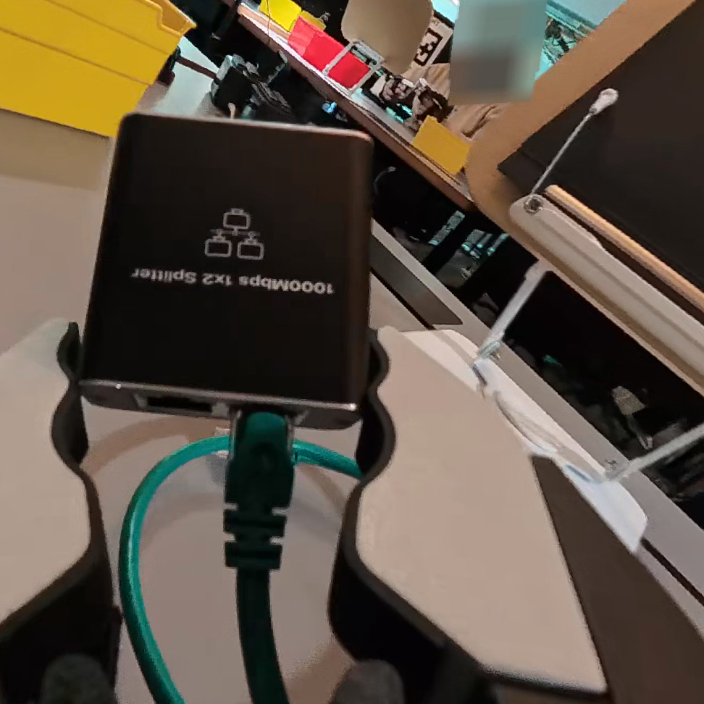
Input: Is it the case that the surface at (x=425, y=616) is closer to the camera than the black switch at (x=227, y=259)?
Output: Yes
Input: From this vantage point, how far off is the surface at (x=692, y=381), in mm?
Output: Estimated at 397 mm.
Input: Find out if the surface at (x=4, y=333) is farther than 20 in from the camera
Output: No
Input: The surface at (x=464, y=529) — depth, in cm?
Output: Roughly 8.3 cm from the viewpoint.
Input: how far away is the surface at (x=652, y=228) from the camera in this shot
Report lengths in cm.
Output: It's 41.1 cm away.
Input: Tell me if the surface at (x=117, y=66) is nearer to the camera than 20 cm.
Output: No
